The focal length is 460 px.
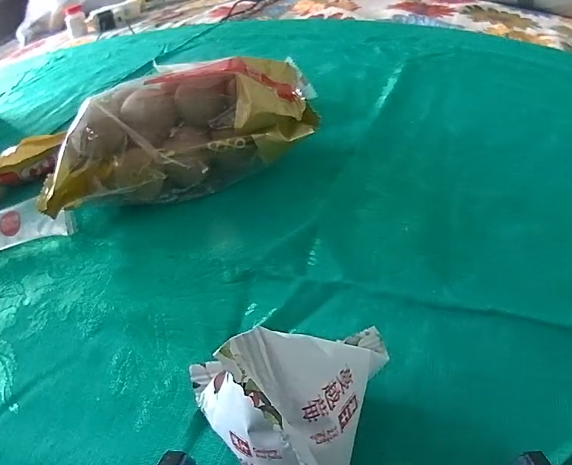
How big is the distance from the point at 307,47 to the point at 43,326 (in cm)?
31.4

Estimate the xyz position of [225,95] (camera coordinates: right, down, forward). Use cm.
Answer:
(-2.8, -6.1, 19.6)

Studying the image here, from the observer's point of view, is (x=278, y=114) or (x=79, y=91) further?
(x=79, y=91)

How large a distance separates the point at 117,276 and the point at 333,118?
15.0 centimetres

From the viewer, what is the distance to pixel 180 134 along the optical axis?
0.194 m

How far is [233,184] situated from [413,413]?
0.447 ft

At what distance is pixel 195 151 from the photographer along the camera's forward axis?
0.641 feet

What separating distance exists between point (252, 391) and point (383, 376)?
0.192 ft

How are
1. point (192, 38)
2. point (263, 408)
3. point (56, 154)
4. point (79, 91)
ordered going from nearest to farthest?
point (263, 408) → point (56, 154) → point (79, 91) → point (192, 38)

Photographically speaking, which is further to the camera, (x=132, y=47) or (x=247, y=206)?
(x=132, y=47)

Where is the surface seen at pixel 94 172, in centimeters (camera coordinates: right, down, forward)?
(-8.4, -3.0, 18.9)

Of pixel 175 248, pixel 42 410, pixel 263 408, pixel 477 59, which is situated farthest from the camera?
pixel 477 59

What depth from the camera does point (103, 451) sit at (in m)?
0.118

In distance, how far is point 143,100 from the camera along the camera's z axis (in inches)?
7.38

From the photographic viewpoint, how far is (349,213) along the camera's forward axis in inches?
7.43

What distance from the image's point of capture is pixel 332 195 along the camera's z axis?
0.200 meters

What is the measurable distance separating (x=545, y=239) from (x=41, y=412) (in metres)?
0.200

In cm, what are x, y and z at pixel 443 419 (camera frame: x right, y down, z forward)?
(4.3, 5.1, 11.3)

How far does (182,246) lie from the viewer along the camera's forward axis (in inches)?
7.31

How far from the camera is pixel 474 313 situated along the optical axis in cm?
14.0

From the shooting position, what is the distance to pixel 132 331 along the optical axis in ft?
0.505

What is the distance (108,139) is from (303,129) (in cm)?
8.5

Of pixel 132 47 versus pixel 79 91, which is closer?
pixel 79 91
